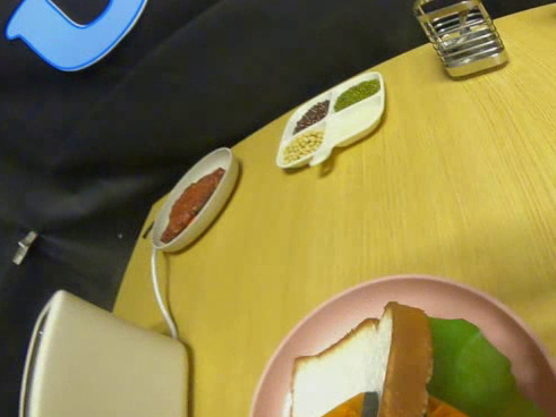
Find the depth of the surface at (197,31). (in meters)
0.556 m, roughly.

What is the distance between the camera and the surface at (364,128), in meters?
That's 0.386 m.

From the camera's point of view, is the surface at (462,53) more than 0.7 m away?
no

Not the pixel distance, the real one: how far is the surface at (318,105) from the surface at (394,257), in meters?
Estimated: 0.334 m.

Say whether the surface at (394,257) sits closer to the lens than the surface at (164,317) does.
yes

